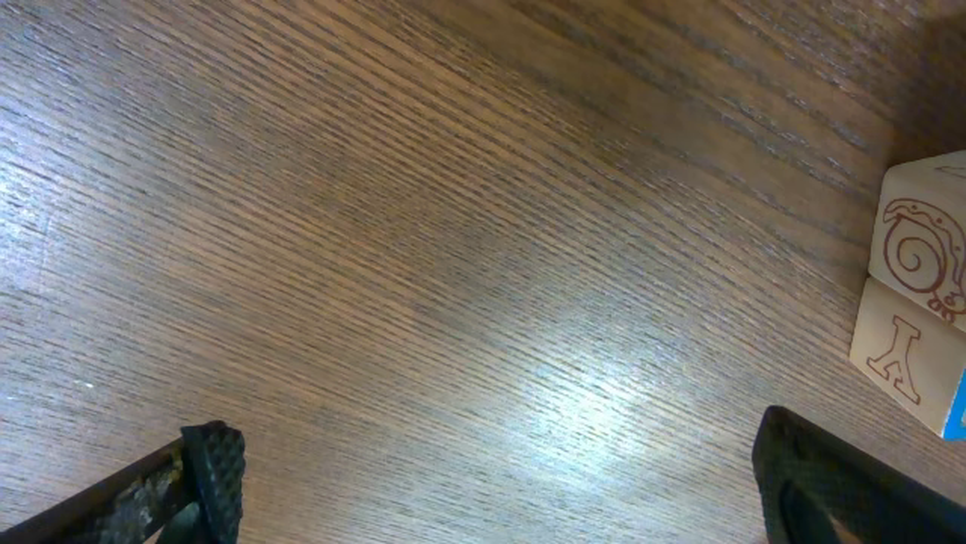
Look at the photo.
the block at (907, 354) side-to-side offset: Right 10.6 cm
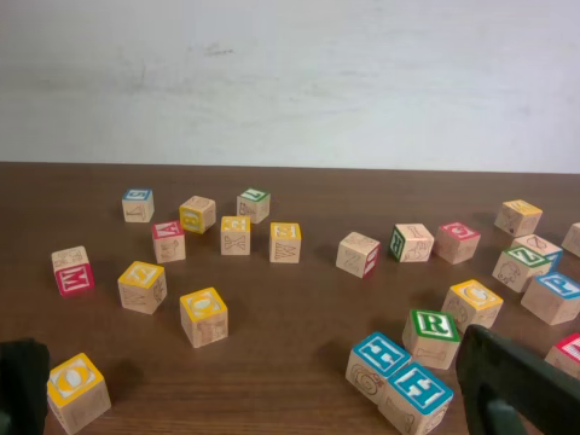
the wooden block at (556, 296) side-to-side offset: Right 26.9 cm
